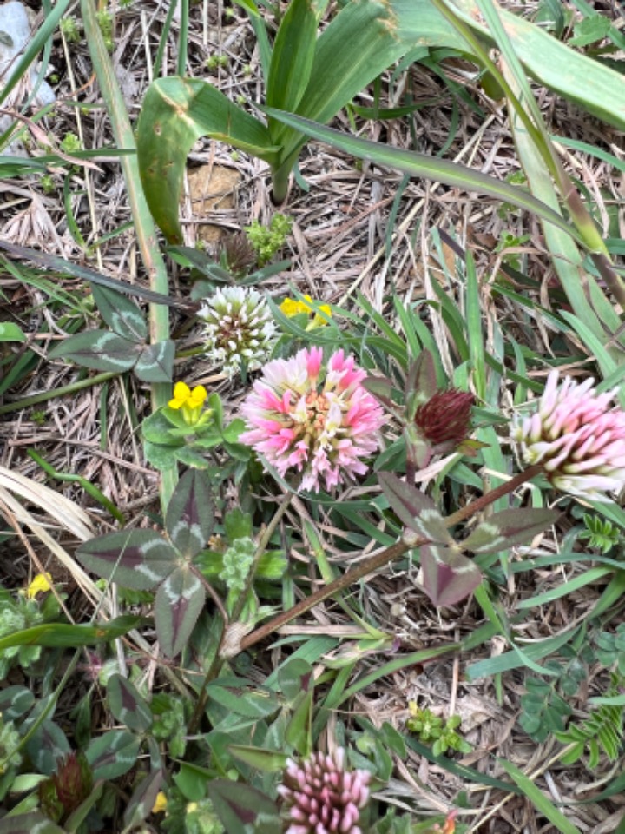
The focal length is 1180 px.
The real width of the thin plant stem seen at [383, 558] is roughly 2 mm.
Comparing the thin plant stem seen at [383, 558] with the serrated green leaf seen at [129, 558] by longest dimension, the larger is the thin plant stem.
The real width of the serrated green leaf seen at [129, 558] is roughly 10 mm.
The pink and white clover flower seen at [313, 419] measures 25 mm across.
